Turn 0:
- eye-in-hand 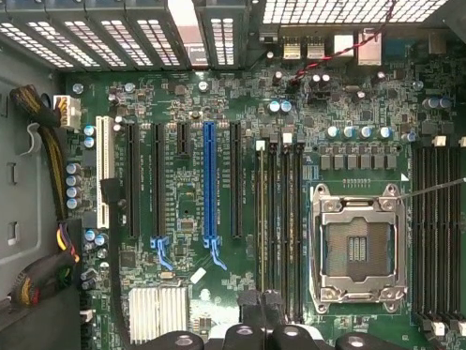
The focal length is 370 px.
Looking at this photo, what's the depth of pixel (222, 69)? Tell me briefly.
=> Maybe 29.4 centimetres.
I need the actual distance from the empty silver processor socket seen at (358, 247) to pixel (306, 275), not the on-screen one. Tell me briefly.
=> Close to 4.6 centimetres.
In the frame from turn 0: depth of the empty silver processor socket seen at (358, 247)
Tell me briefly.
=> The depth is 29.1 centimetres.
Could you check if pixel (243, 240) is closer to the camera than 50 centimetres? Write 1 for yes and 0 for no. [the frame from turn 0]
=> 1
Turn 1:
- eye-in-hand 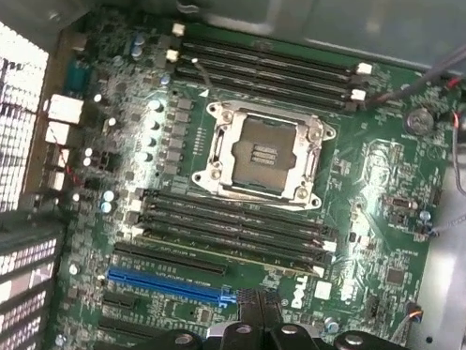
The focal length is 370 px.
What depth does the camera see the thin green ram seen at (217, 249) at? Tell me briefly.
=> It's 29.3 centimetres away.
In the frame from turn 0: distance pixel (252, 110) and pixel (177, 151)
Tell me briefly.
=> It comes to 6.8 centimetres.
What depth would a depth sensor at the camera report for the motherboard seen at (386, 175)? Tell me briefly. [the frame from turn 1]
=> 29.1 centimetres.
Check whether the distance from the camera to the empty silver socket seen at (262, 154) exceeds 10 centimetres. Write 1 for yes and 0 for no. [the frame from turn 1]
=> 1
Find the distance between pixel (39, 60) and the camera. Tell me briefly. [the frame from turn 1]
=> 25.0 centimetres or so.
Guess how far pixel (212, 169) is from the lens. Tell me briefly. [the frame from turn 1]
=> Roughly 28.8 centimetres from the viewpoint.
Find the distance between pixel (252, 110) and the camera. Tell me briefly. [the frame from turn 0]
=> I'd estimate 29.5 centimetres.
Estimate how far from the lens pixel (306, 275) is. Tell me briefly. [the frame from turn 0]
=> Its depth is about 29.3 centimetres.
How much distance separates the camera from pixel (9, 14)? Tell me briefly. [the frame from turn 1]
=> The camera is 20.5 centimetres from pixel (9, 14).
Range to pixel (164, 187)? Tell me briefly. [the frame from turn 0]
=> Around 29.5 centimetres.
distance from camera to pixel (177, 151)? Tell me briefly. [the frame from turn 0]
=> 29.0 centimetres or so.
